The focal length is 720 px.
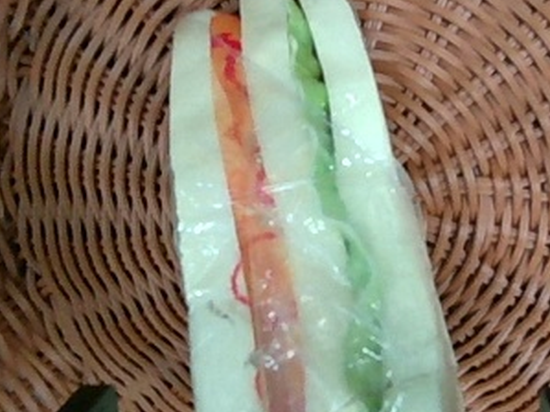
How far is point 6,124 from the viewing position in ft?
0.768

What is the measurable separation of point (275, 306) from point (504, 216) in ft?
0.300

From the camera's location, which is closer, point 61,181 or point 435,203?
point 435,203

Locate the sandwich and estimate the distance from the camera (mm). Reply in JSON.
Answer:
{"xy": [319, 326], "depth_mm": 137}

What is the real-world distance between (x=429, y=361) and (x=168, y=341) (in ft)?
0.397

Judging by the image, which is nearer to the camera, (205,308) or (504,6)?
(205,308)

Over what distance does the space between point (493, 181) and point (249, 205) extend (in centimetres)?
8.3

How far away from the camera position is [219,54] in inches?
6.84

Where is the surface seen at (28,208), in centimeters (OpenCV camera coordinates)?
(-7.6, 0.0, 23.7)

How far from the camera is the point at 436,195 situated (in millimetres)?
205

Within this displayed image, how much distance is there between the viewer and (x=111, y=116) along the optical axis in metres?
0.223

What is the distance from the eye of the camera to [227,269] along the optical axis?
0.481ft

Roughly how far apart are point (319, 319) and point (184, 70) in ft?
0.237

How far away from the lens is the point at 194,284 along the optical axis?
0.485ft

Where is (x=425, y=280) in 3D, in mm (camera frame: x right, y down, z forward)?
(31, 16, 147)

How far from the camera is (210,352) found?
140mm

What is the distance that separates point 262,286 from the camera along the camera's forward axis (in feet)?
0.468
